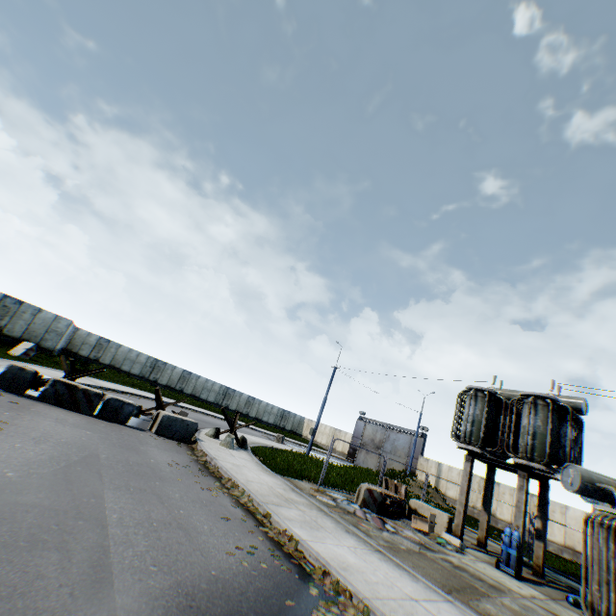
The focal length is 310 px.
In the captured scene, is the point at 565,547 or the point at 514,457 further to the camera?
the point at 565,547

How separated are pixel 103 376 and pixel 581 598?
3161 centimetres

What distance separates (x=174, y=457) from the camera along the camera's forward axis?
10.2 m

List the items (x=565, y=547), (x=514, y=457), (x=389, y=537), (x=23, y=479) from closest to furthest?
(x=23, y=479) → (x=389, y=537) → (x=514, y=457) → (x=565, y=547)

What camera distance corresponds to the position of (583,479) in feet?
29.2

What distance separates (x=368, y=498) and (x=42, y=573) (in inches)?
460

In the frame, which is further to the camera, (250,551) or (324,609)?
(250,551)

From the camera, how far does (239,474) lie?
10219mm

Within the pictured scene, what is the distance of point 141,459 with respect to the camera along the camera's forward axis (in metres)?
8.65

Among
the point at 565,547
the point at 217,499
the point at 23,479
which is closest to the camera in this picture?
the point at 23,479

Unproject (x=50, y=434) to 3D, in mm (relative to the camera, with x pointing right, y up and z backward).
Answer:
(-6557, -3223, -7844)

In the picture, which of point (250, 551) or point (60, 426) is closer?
point (250, 551)

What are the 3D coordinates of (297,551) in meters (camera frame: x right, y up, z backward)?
(-0.21, -5.02, -6.34)

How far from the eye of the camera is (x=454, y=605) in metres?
6.19

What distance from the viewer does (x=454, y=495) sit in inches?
1218

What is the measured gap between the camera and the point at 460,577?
8203 mm

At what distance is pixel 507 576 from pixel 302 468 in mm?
8930

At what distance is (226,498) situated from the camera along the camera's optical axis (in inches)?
320

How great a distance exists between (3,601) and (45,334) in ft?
98.1

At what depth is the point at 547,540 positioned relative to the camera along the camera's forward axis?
24.5 m

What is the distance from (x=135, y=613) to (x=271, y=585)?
227 centimetres

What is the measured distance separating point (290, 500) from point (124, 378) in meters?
28.0

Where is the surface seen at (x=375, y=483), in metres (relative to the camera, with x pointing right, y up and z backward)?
(4.51, -11.68, -20.48)
